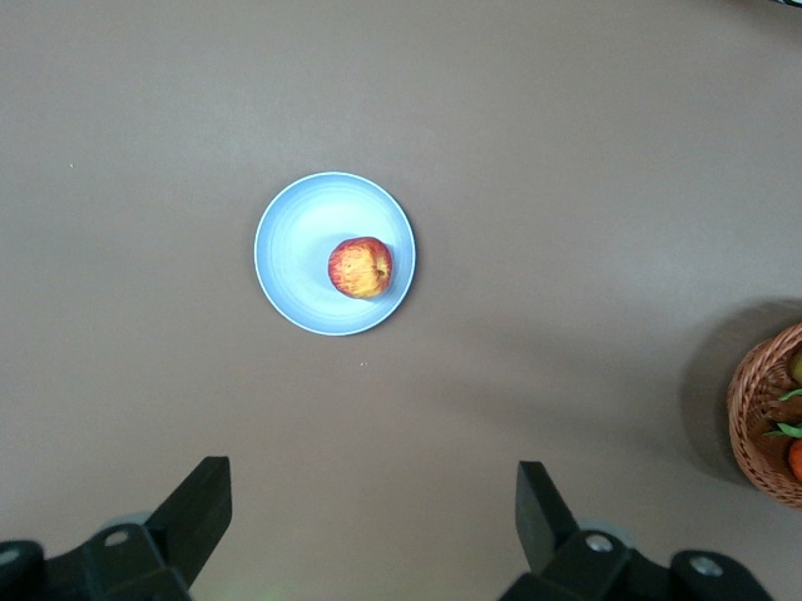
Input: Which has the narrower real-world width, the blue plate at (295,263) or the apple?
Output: the apple
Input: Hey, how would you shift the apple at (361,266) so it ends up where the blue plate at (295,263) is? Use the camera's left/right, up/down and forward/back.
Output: 91 millimeters left; 9 millimeters up; 71 millimeters forward
